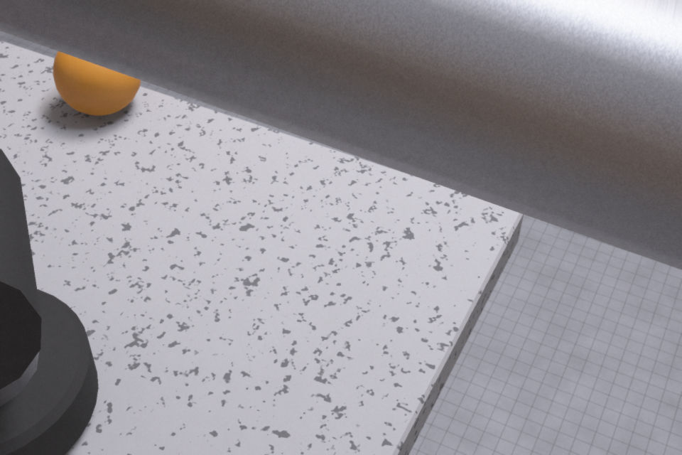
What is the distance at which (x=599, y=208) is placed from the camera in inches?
8.98

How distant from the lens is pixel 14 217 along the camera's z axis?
42.0 centimetres

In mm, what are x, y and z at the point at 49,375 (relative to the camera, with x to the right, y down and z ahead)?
(-144, 73, 463)

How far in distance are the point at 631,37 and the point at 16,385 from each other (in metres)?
0.345

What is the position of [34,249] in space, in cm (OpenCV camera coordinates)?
(-18.7, 1.3, 57.5)

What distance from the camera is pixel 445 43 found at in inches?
8.65

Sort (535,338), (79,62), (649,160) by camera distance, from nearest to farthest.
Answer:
(649,160)
(79,62)
(535,338)

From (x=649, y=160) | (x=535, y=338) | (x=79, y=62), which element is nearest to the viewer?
(x=649, y=160)

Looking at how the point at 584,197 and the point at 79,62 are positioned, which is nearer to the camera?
the point at 584,197

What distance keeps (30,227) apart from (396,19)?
1.392ft

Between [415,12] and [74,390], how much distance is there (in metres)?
0.311

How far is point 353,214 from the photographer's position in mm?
601

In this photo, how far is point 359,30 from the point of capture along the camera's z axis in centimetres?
22.3

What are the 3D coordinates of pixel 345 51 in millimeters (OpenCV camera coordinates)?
(1, -42, 225)

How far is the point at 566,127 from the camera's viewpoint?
0.714 feet

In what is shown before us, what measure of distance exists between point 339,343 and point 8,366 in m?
0.185

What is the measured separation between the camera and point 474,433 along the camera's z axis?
128.3 cm

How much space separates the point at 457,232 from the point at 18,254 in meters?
0.283

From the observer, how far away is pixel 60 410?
1.483 feet

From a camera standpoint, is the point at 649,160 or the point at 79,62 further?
the point at 79,62

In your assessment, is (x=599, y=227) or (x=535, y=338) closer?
(x=599, y=227)

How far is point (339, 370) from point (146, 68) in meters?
0.292

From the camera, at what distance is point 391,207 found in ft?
1.989
